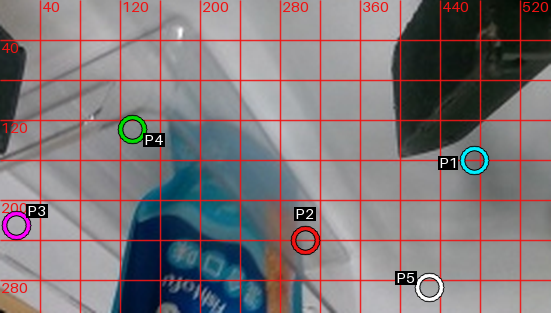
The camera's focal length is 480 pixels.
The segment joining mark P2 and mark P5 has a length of 18.5cm.
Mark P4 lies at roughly 30.9cm from the camera.
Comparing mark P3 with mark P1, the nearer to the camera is mark P1.
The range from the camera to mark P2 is 31.4cm.
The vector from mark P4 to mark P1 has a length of 22.6cm.
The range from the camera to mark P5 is 44.1cm.
